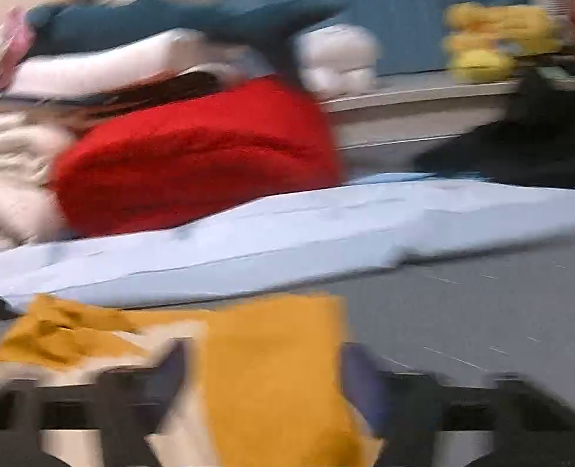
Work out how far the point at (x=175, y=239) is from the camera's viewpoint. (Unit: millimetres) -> 715 mm
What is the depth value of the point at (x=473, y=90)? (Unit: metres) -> 1.064 m
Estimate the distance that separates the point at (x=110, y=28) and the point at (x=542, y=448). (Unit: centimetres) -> 108.9 cm
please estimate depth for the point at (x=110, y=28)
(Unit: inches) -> 35.4 in
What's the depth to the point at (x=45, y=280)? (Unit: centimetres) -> 70.2 cm
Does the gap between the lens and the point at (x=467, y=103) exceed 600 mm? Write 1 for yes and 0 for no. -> 1
